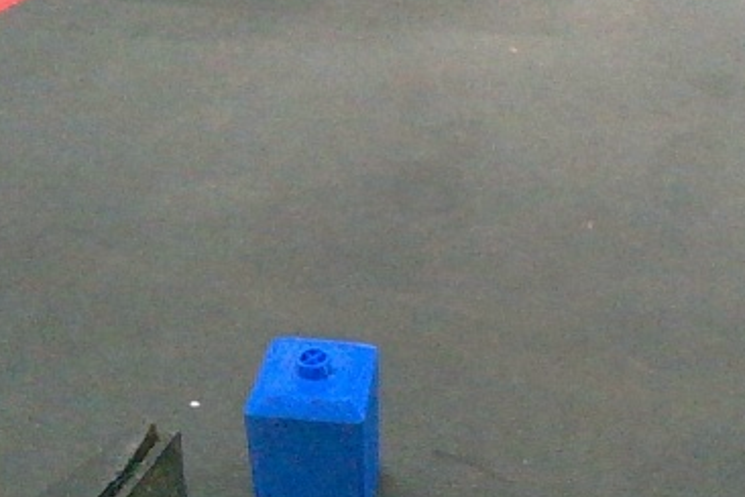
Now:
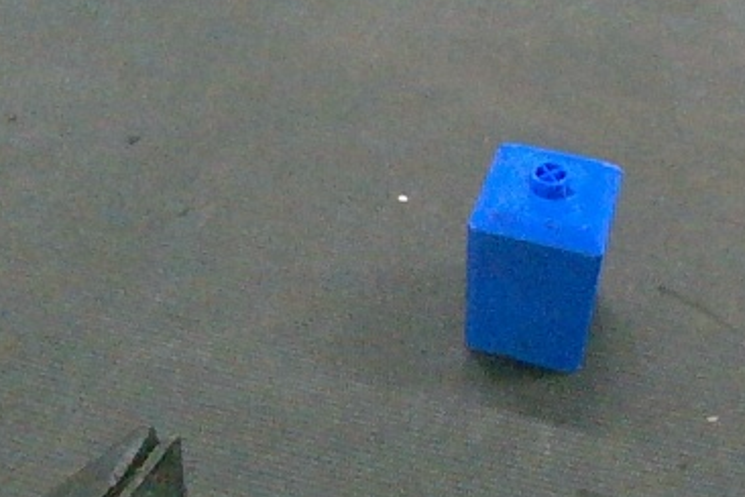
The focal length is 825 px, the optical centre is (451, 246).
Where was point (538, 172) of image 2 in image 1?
[302, 358]
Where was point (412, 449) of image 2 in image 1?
out of view
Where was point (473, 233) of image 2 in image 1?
[249, 419]
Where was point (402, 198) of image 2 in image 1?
[193, 404]
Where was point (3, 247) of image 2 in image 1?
out of view
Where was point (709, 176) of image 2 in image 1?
[471, 349]
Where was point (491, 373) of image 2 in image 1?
out of view
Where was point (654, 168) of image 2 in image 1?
[423, 348]
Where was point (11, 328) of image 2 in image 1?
out of view
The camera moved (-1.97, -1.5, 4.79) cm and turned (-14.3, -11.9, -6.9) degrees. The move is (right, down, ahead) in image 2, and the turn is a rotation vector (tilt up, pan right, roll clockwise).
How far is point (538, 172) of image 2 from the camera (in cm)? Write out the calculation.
In image 1: (302, 358)
Lens distortion: small
With the camera's turn undone = (302, 358) rotated by (14.3, 11.9, 6.9) degrees = (476, 142)
Shift in x = 476 - 538 = -62 px
Pixels from centre = 476 - 451 = 25 px
Depth = (focal length × move right - pixels from centre × move ahead) / shift = (825 × (-1.97) - 25 × 4.79) / (-62) = (-1625.25 - 119.75) / (-62) = -1745 / (-62) = 28.1 cm
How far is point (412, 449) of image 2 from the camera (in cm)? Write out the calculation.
In image 1: out of view, so can't triangulate
Depth ≈ 29.3 cm
